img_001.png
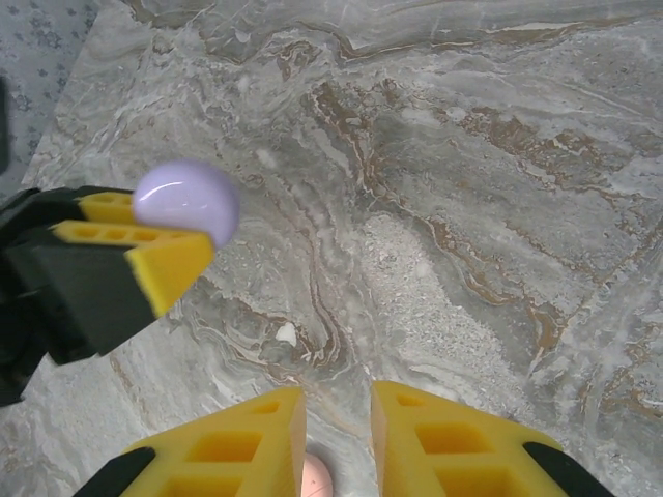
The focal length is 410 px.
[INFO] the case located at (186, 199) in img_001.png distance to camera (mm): 185
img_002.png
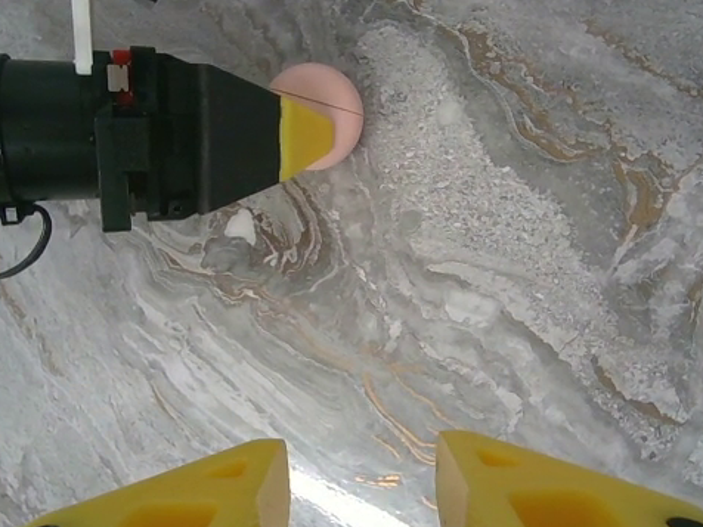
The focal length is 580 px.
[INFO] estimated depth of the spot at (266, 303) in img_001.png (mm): 365
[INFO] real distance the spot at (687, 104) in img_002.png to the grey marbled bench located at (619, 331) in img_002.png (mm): 96
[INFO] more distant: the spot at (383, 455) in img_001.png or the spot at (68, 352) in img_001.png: spot at (68, 352) in img_001.png
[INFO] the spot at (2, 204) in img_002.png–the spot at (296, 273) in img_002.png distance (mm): 137
